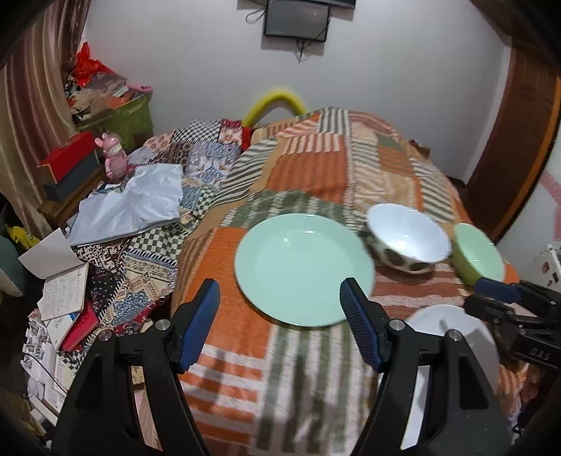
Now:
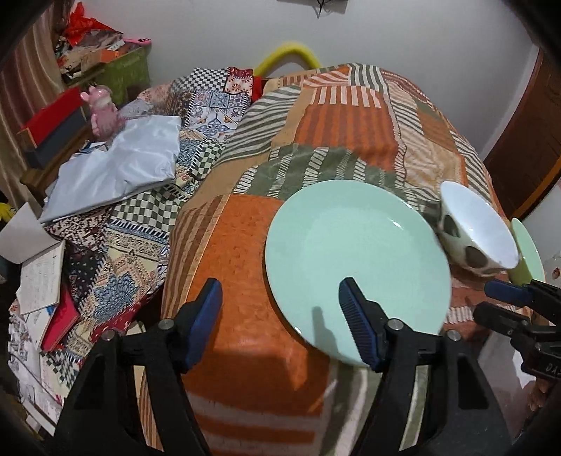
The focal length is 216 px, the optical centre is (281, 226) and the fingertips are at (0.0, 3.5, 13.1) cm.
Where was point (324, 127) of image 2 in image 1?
[289, 174]
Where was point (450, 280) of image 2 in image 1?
[374, 277]
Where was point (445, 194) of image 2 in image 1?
[370, 215]
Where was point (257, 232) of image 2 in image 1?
[233, 250]
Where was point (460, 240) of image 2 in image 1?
[379, 246]
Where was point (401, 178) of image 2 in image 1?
[349, 207]
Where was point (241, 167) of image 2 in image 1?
[227, 209]
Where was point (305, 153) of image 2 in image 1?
[270, 196]
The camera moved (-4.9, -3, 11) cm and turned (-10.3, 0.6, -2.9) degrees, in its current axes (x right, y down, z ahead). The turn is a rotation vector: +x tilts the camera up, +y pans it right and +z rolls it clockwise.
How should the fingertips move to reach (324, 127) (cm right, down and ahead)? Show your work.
In image 1: (289, 174)
Lens distortion: too large to triangulate
Estimated depth ~ 30.9 cm
Right of the camera ~ 6.8 cm
Down from the camera ~ -15.6 cm
Offset = (right, down, depth) - fingertips = (6.8, -15.6, 30.9) - (0.0, 3.5, 13.1) = (6.8, -19.1, 17.8) cm
Between the fingers? no
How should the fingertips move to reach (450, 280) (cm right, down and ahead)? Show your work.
In image 1: (374, 277)
Lens distortion: too large to triangulate
Estimated depth ~ 15.9 cm
Right of the camera ~ 16.7 cm
Down from the camera ~ 5.3 cm
Offset = (right, down, depth) - fingertips = (16.7, 5.3, 15.9) - (0.0, 3.5, 13.1) = (16.7, 1.8, 2.8) cm
Between the fingers? no
